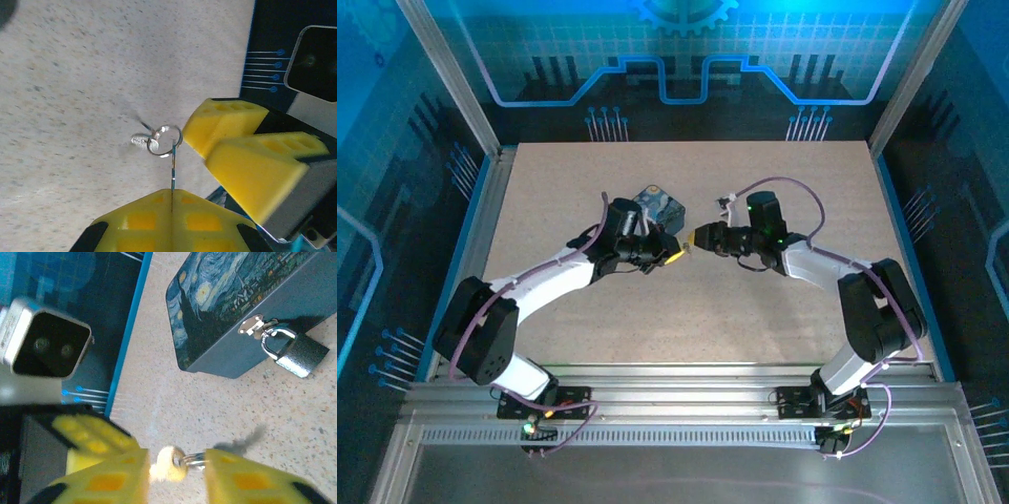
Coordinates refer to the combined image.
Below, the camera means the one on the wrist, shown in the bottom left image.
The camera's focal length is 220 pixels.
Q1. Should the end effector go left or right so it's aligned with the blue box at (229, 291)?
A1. Right

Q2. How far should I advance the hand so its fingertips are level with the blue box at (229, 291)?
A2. 5.0 inches

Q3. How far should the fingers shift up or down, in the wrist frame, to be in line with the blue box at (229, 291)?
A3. Up: 2.2 inches

